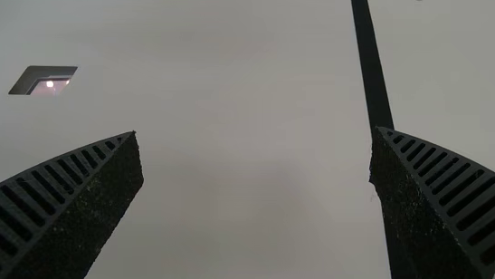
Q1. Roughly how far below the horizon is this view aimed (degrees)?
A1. 51°.

